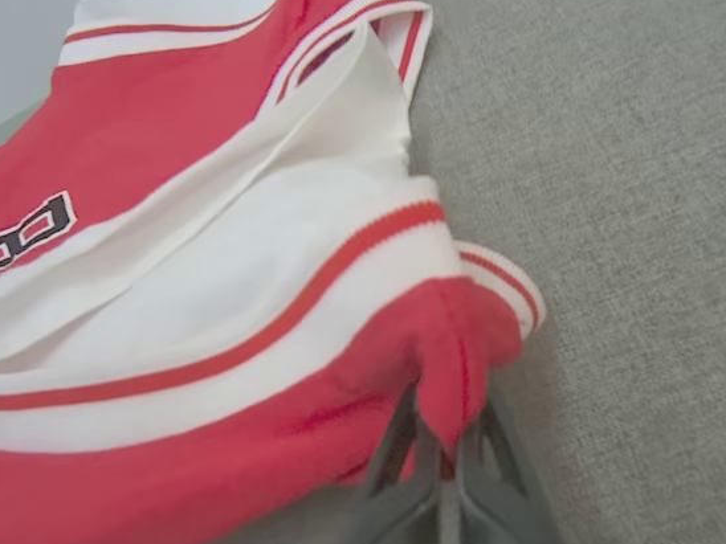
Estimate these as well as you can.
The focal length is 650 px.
Q1. Find the real distance, not the image one, between the point at x=223, y=33 and the point at x=237, y=277. (Unit: inches)
A1. Estimated: 6.0 inches.

Q2. Tell me the distance from the camera to the point at x=661, y=101. (Unit: inches)
A2. About 6.6 inches from the camera.

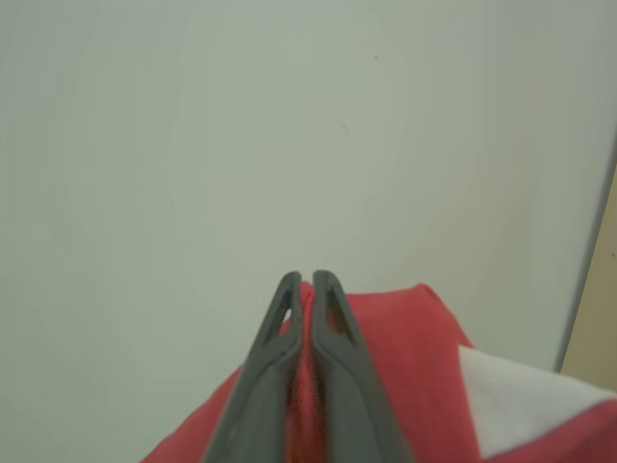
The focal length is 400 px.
Q3. Find the real distance, not the image one, between the point at x=378, y=10 and the point at x=28, y=435. (Unit: inches)
A3. Estimated: 23.4 inches.

Q4. Tell me the distance from the camera to the point at x=378, y=10. (Unit: inches)
A4. About 18.5 inches from the camera.

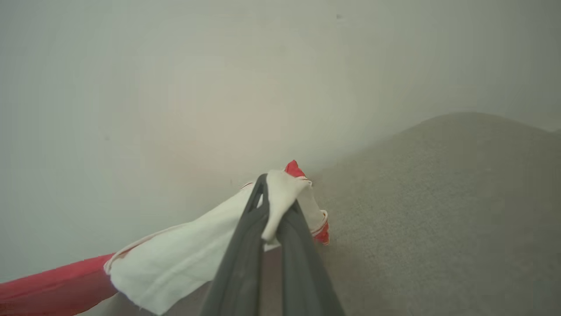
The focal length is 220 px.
Q5. Find the real distance, not the image one, between the point at x=385, y=184 and the point at x=427, y=299. (Unit: inches)
A5. Estimated: 6.0 inches.

Q6. Tell me the distance from the camera to the point at x=236, y=59. (Unit: inches)
A6. About 17.3 inches from the camera.

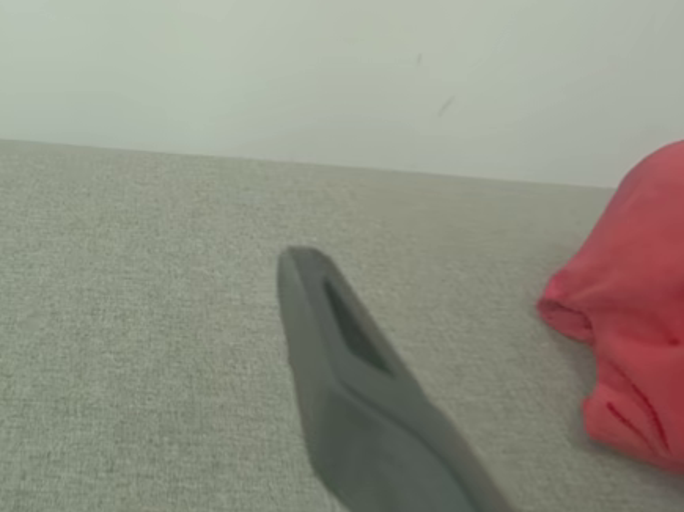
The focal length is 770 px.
Q7. Find the real distance, not the image one, between the point at x=257, y=314 and the point at x=236, y=373. (Unit: inches)
A7. Estimated: 1.6 inches.

Q8. Tell me the distance from the camera to the point at x=257, y=314. (Unit: inches)
A8. About 12.8 inches from the camera.

